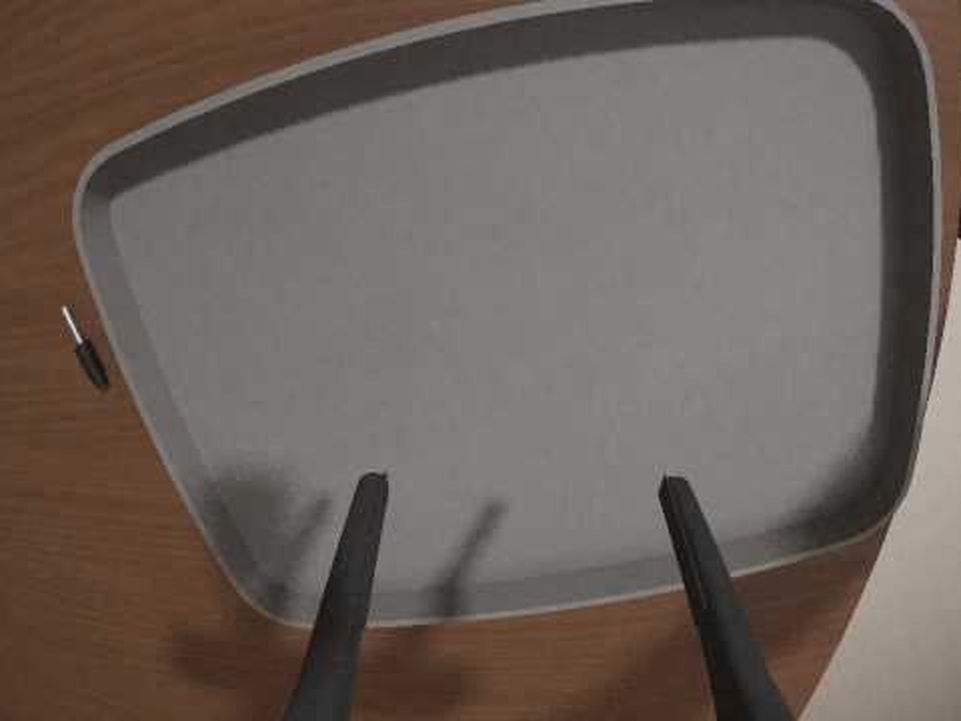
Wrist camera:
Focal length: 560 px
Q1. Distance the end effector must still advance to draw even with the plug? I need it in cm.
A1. 7.6

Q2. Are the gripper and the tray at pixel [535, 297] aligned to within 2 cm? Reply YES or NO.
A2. YES.

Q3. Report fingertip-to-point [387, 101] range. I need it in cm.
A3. 11.7

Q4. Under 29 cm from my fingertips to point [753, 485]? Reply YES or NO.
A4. YES.

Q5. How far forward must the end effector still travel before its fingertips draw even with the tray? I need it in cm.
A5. 7.7

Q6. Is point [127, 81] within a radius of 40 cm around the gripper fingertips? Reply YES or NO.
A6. YES.

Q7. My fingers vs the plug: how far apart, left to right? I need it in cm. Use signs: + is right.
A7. -17.3

